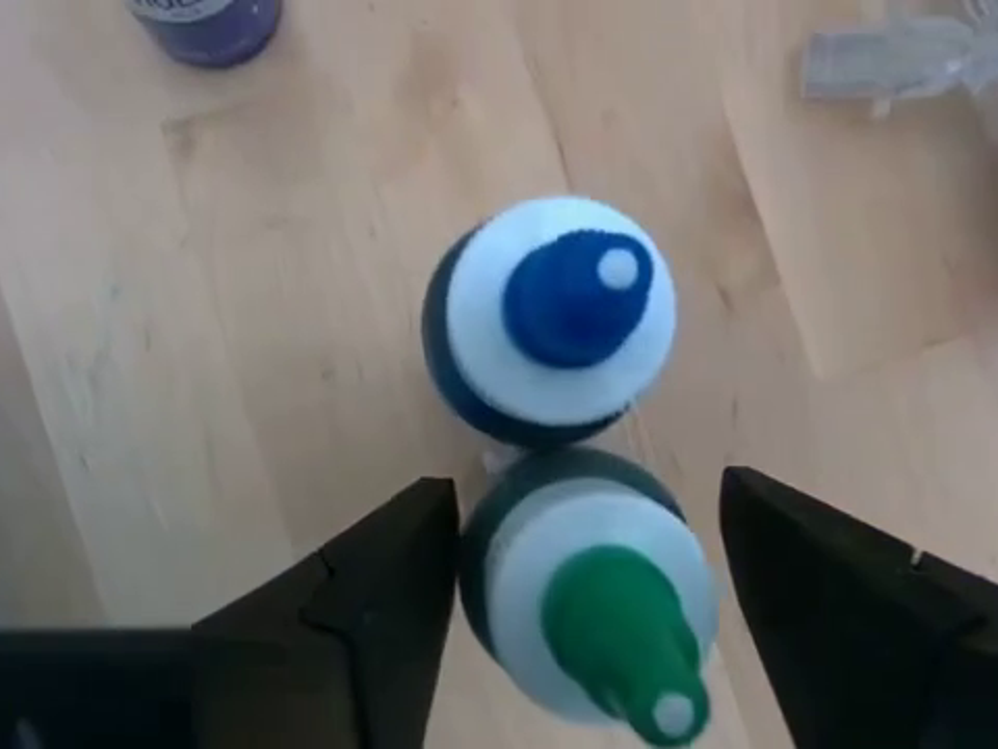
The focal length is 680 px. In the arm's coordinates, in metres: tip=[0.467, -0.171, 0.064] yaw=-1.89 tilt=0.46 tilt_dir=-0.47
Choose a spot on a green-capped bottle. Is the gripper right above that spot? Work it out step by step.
Green-capped bottle: at (585, 593)
Going straight down, the gripper lands at: (590, 491)
Gap right in the picture ≈ -0.006 m
Gap up in the picture ≈ -0.009 m
Picture right, in the arm's axes = (cos(yaw), sin(yaw)) = (cos(-1.89), sin(-1.89)) = (-0.314, -0.949)
Picture up, in the arm's axes = (-sin(yaw), cos(yaw)) = (0.949, -0.314)
Move = gap right × picture right + gap up × picture up = -0.006 × (-0.314, -0.949) + (-0.009) × (0.949, -0.314) = (-0.007, 0.009) m
Goal = tip + move = (0.467, -0.171) + (-0.007, 0.009) = (0.460, -0.162) m
Distance to move = √((-0.007)² + 0.009²) = 0.011 m
Lined up (within 0.02 m)? 0.011 < 0.02, so yes
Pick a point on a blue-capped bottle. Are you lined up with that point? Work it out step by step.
Blue-capped bottle: at (549, 319)
Going straight down, the gripper lands at: (590, 491)
Gap right in the picture ≈ -0.011 m
Gap up in the picture ≈ 0.021 m
Picture right, in the arm's axes = (cos(yaw), sin(yaw)) = (cos(-1.89), sin(-1.89)) = (-0.314, -0.949)
Picture up, in the arm's axes = (-sin(yaw), cos(yaw)) = (0.949, -0.314)
Move = gap right × picture right + gap up × picture up = -0.011 × (-0.314, -0.949) + 0.021 × (0.949, -0.314) = (0.023, 0.004) m
Goal = tip + move = (0.467, -0.171) + (0.023, 0.004) = (0.490, -0.167) m
Distance to move = √(0.023² + 0.004²) = 0.023 m
Lined up (within 0.02 m)? 0.023 ≥ 0.02, so no
